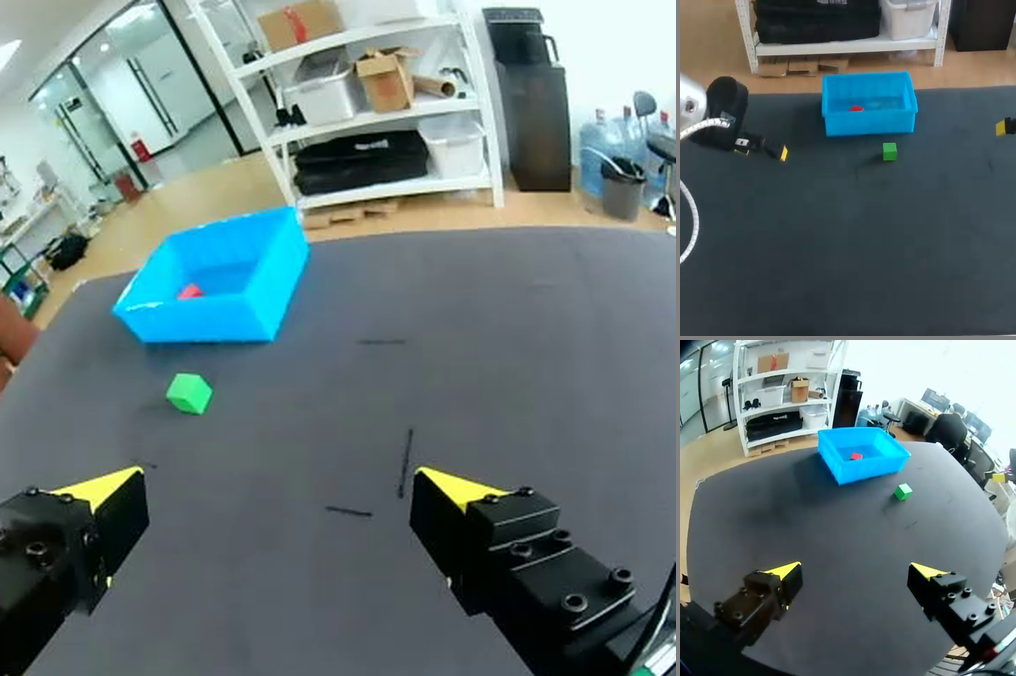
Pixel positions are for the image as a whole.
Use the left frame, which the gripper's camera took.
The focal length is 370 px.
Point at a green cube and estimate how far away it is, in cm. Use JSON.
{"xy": [192, 393], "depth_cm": 36.3}
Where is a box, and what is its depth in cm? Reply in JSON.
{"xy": [209, 322], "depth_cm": 40.5}
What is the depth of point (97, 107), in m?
3.263
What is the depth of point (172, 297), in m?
0.537
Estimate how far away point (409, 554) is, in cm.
21.6
